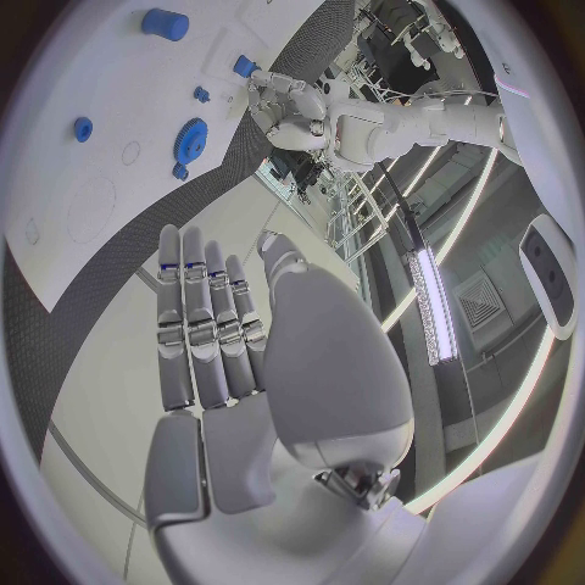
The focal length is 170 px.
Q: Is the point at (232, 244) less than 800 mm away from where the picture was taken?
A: No
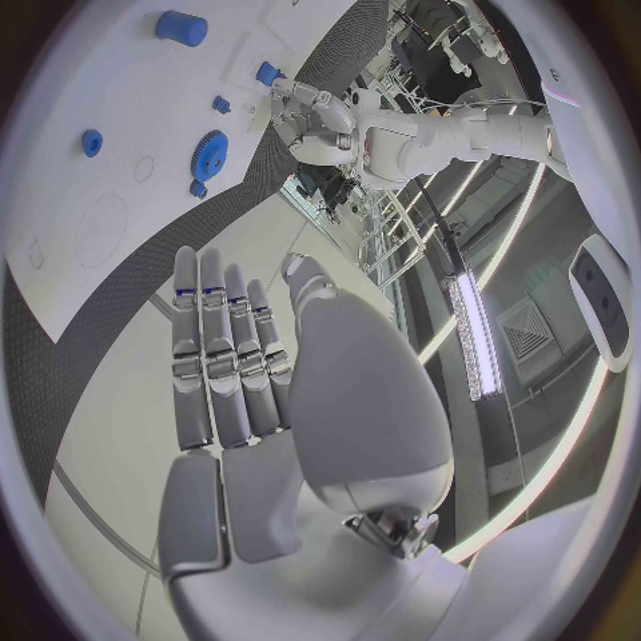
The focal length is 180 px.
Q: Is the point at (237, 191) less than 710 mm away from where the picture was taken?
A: Yes
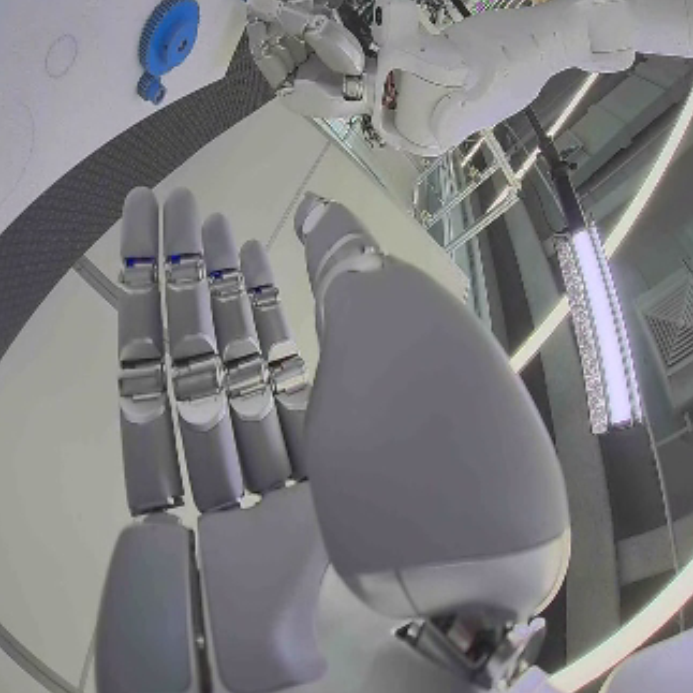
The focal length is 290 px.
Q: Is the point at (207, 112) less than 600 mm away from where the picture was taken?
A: Yes
